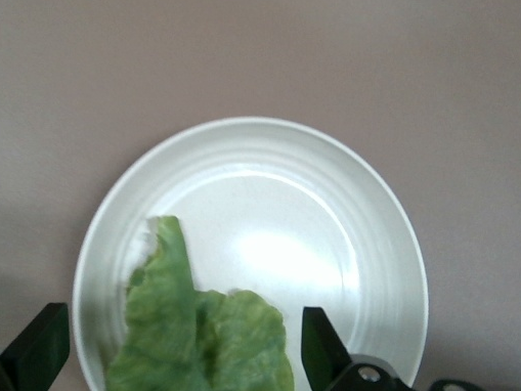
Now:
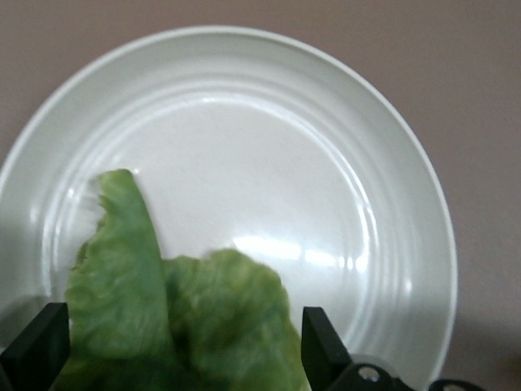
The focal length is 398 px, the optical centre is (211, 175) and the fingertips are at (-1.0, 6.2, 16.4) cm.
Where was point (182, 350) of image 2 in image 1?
[203, 363]
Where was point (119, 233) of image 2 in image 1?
[167, 264]
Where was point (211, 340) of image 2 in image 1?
[225, 359]
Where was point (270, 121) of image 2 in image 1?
[290, 187]
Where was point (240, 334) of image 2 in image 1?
[246, 357]
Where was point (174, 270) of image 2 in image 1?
[205, 300]
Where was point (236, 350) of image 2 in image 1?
[242, 369]
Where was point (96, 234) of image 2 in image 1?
[151, 263]
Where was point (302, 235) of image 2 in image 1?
[310, 273]
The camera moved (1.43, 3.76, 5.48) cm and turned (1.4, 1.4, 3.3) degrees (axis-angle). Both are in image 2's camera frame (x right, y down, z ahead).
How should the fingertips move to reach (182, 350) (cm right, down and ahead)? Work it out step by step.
Match in image 1: (203, 363)
Lens distortion: small
With the camera's turn undone = (203, 363) rotated by (-1.4, -1.4, -3.3) degrees = (204, 376)
Shift in y = 376 - 350 = 26 px
Pixels from centre = 376 - 175 = 201 px
Depth = (focal length * move down - pixels from centre * move ahead) / shift = (398 * 3.76 - 201 * 5.48) / 26 = (1496.48 - 1101.48) / 26 = 395 / 26 = 15.2 cm
Right of the camera = (x - centre x) * depth / focal length = (182 - 211) * 15.2 / 398 = -1.1 cm
Down from the camera = (y - centre y) * depth / focal length = (350 - 175) * 15.2 / 398 = 6.7 cm
From the fingertips = (right, down, depth) - fingertips = (-1.1, 6.7, 15.2) - (-1.0, 6.2, 16.4) = (-0.1, 0.5, -1.2) cm
Would closing now pinch that exact spot? yes
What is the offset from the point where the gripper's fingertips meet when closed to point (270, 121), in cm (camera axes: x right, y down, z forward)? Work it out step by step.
Match in image 1: (290, 187)
Lens distortion: small
With the camera's turn undone = (290, 187) rotated by (-1.4, -1.4, -3.3) degrees = (281, 192)
Shift in y = 192 - 121 = 71 px
Pixels from centre = 192 - 175 = 17 px
Depth = (focal length * move down - pixels from centre * move ahead) / shift = (398 * 3.76 - 17 * 5.48) / 71 = (1496.48 - 93.16) / 71 = 1403.32 / 71 = 19.8 cm
Right of the camera = (x - centre x) * depth / focal length = (270 - 211) * 19.8 / 398 = 2.9 cm
Down from the camera = (y - centre y) * depth / focal length = (121 - 175) * 19.8 / 398 = -2.7 cm
From the fingertips = (right, down, depth) - fingertips = (2.9, -2.7, 19.8) - (-1.0, 6.2, 16.4) = (3.9, -8.9, 3.4) cm
Would closing now pinch that exact spot? no
